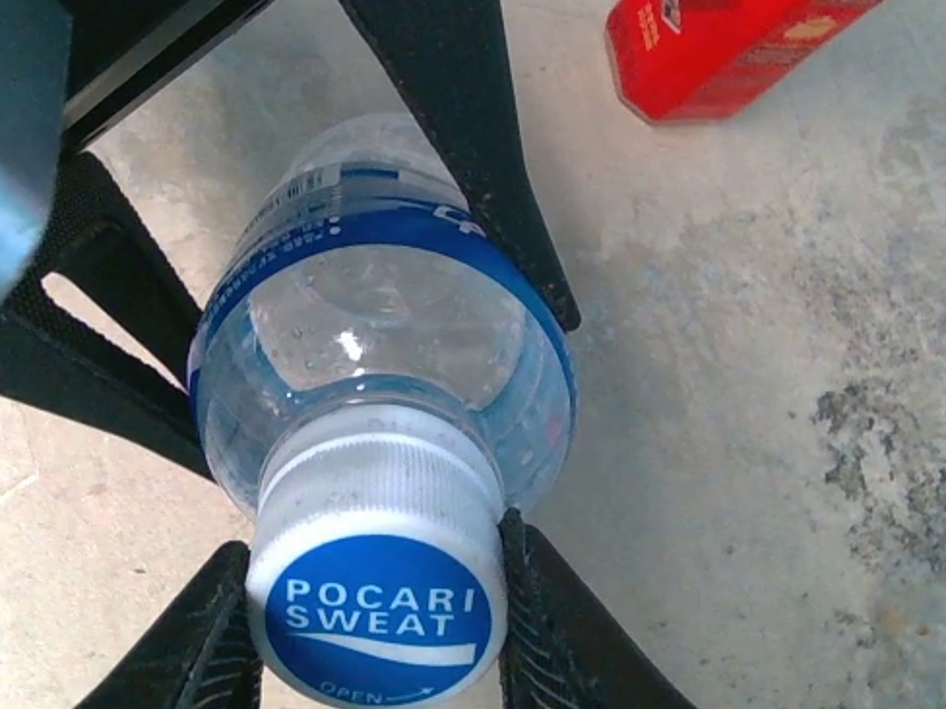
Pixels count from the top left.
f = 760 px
**If I wanted my jaws lined up with the blue-topped cap seen at (371, 618), how far would I slide sideways? Give it in centimetres.**
Left: 0.1 cm

**Report the depth value at the blue-topped cap seen at (371, 618). Give it in centimetres.**
8.3 cm

